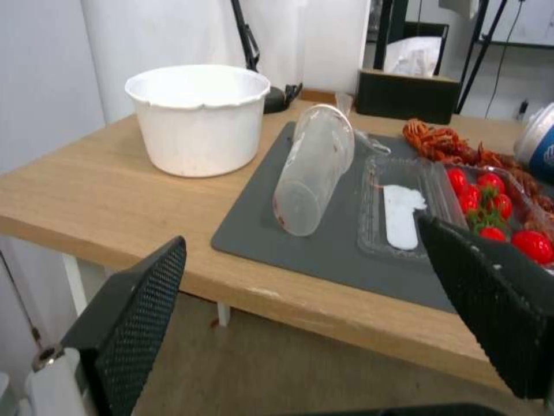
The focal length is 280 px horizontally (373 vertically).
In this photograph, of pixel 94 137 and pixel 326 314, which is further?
pixel 94 137

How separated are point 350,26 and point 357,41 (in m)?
0.033

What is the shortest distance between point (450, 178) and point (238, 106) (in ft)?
1.045

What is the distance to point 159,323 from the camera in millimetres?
96

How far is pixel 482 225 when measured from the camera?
326mm

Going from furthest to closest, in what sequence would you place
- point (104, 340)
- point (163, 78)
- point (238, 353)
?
point (238, 353)
point (163, 78)
point (104, 340)

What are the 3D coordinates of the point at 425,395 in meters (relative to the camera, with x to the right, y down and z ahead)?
(0.549, 0.505, 1.023)

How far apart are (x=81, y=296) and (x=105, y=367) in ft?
1.819

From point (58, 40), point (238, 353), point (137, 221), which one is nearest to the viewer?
point (137, 221)

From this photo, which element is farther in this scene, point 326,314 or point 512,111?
point 512,111

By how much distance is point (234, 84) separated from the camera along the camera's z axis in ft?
1.780

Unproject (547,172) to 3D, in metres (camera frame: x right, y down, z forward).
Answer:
(0.449, -0.049, 0.461)

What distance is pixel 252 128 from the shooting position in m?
0.437

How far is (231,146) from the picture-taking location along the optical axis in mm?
419

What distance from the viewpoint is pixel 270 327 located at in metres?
1.212

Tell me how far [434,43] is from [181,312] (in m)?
1.177

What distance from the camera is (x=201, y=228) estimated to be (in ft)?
1.106

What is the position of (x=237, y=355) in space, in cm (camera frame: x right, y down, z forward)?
(-15.2, 42.5, 111.0)

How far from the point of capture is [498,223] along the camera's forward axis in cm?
33.3

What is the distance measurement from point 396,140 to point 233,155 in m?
0.350

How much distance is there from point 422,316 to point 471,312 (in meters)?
0.183

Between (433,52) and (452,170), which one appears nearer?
(452,170)

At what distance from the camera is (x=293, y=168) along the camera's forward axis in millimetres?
318
